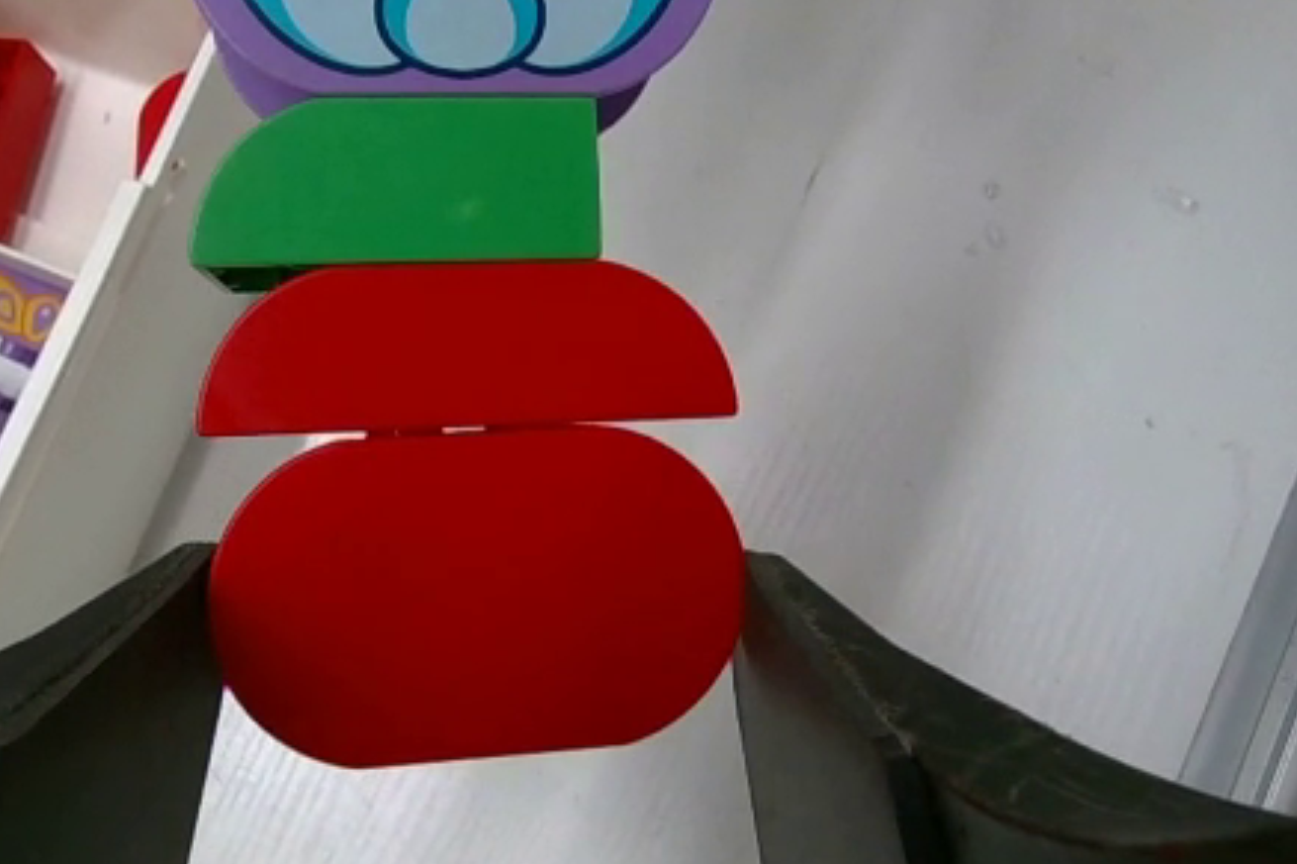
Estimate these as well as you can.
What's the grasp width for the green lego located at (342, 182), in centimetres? approx. 1.9 centimetres
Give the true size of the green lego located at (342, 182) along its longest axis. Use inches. approx. 1.8 inches
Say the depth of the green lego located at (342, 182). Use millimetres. approx. 131 millimetres
